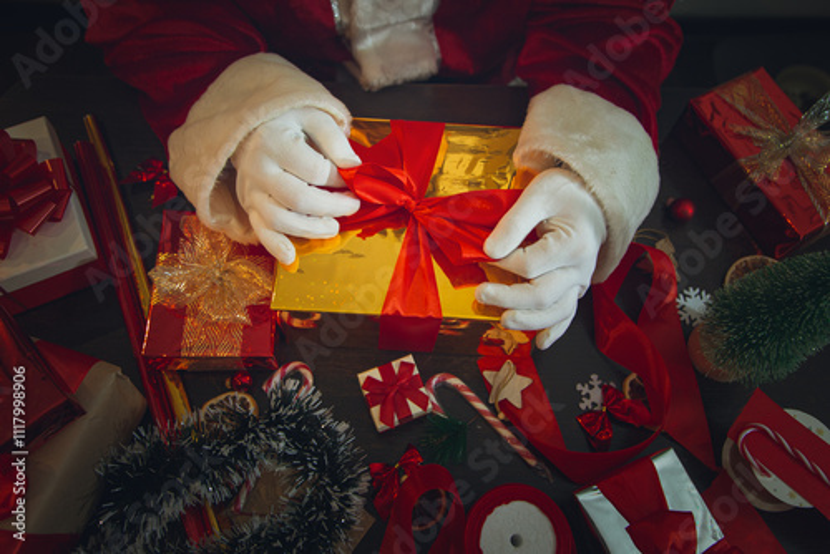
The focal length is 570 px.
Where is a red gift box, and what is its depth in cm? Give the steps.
Position in the image: (208, 299)
Opposite edges: (188, 213), (224, 367)
Size in the image = √((224 − 188)² + (367 − 213)²) = 158 px
Physical size ≈ 14.7 cm
Distance = focal length × physical size ÷ size in the image = 570 × 14.7 ÷ 158 = 53.0 cm
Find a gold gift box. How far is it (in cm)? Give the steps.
Position in the image: (367, 266)
Opposite edges: (297, 345), (517, 136)
Size in the image = √((517 − 297)² + (345 − 136)²) = 303 px
Physical size ≈ 27.7 cm
Distance = focal length × physical size ÷ size in the image = 570 × 27.7 ÷ 303 = 52.1 cm
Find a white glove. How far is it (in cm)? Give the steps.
Position in the image: (546, 254)
Opposite edges: (527, 329), (568, 171)
Size in the image = √((568 − 527)² + (329 − 171)²) = 163 px
Physical size ≈ 13.6 cm
Distance = focal length × physical size ÷ size in the image = 570 × 13.6 ÷ 163 = 47.6 cm
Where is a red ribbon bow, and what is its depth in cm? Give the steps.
Position in the image: (424, 228)
Opposite edges: (407, 121), (432, 347)
Size in the image = √((432 − 407)² + (347 − 121)²) = 227 px
Physical size ≈ 20.2 cm
Distance = focal length × physical size ÷ size in the image = 570 × 20.2 ÷ 227 = 50.7 cm
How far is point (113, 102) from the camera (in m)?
0.658
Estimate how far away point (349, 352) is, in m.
0.571
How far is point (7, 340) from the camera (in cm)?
44.8
